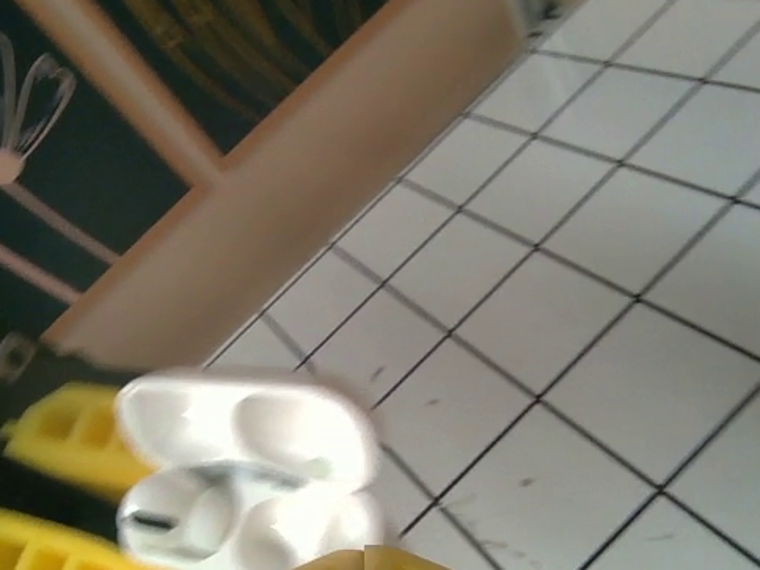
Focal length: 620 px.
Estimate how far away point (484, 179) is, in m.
0.582
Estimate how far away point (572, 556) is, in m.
0.362
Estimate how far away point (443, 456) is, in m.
0.443
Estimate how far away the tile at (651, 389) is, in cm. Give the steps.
Real size ≈ 9.4 cm
Endpoints: (604, 441), (702, 335)
Size in the image = √((702 - 604)² + (441 - 335)²) = 144 px
Depth = focal length · real size / size in the image = 620 · 9.4 / 144 = 40.5 cm
